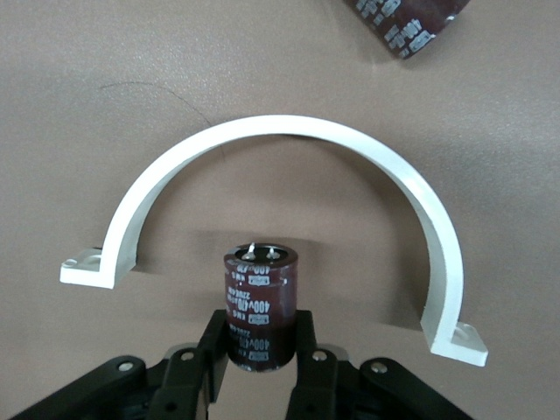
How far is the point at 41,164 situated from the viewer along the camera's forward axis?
0.164 meters

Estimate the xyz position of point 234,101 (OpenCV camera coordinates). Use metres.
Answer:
(-0.022, -0.051, 0.154)

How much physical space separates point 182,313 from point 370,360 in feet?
0.355

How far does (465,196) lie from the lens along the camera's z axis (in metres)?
0.161

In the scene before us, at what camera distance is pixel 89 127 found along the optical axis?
15.9 centimetres

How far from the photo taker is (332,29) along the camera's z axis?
145 millimetres

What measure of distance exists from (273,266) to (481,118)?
0.115m

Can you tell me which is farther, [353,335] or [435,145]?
[353,335]

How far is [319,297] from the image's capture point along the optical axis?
0.177m

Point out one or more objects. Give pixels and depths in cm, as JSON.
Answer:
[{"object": "capacitor", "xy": [260, 302], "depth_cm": 12.7}]

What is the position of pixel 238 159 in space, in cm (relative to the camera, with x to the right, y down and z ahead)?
(-2.1, -2.6, 16.1)

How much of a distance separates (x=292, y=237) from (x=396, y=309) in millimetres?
67

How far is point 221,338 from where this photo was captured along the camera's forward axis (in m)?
0.139

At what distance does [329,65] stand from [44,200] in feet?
0.505

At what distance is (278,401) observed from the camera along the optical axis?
194 millimetres

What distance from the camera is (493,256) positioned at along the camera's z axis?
0.168 metres

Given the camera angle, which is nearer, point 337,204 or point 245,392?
point 337,204

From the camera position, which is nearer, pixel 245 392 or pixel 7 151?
pixel 7 151
